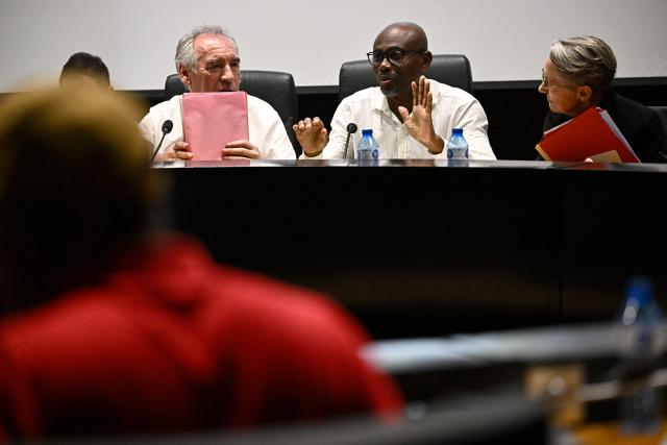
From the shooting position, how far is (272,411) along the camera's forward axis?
4.77 ft

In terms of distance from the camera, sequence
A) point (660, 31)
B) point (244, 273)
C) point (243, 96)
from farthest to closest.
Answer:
point (660, 31) > point (243, 96) > point (244, 273)

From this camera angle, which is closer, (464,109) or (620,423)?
(620,423)

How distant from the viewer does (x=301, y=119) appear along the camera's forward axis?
834cm

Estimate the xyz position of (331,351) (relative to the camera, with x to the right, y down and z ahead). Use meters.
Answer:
(0.00, 0.11, 1.49)

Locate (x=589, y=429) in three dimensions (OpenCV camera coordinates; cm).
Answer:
(22, 18, 154)

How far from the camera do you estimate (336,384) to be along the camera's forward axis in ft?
4.87

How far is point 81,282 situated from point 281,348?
181mm

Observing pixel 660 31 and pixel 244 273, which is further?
pixel 660 31

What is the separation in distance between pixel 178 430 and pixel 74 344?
0.36ft

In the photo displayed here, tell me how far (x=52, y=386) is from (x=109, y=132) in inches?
8.5

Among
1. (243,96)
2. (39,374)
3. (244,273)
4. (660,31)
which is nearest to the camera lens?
(39,374)

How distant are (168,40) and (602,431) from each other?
7.22m

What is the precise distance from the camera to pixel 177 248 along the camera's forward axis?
1.54m

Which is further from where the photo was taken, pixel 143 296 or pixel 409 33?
pixel 409 33

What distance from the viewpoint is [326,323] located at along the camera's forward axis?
1.50 metres

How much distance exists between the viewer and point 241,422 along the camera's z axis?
56.6 inches

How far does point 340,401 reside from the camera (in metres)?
1.49

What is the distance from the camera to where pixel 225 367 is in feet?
4.72

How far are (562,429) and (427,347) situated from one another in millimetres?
174

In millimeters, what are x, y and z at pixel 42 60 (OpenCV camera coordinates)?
(-1456, -807, 8846)

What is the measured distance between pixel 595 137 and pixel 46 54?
461 cm

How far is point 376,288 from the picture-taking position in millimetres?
4606
